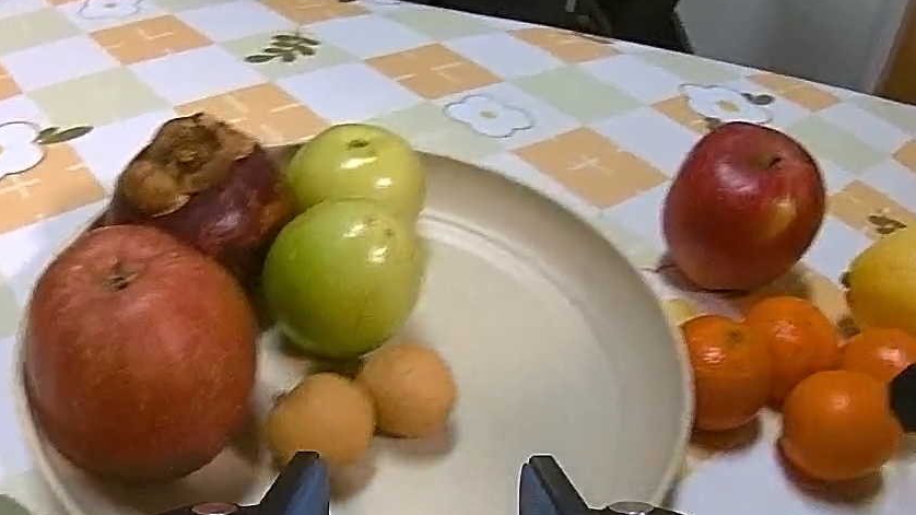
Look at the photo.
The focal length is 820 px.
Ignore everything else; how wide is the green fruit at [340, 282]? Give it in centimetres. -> 4.3 centimetres
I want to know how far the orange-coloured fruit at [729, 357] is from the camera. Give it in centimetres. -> 23.8 centimetres
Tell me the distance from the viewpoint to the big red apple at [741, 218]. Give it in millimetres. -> 274 millimetres
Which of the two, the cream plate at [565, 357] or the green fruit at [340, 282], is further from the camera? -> the cream plate
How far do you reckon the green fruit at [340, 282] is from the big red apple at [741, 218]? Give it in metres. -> 0.147 metres
